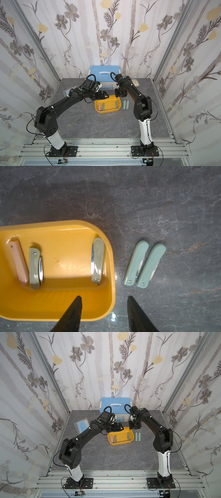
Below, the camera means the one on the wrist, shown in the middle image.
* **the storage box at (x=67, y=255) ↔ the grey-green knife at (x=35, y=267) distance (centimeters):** 8
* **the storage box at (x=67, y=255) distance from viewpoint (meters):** 0.21
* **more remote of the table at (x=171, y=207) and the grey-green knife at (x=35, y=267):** grey-green knife
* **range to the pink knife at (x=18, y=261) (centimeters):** 21
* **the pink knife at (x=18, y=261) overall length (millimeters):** 95
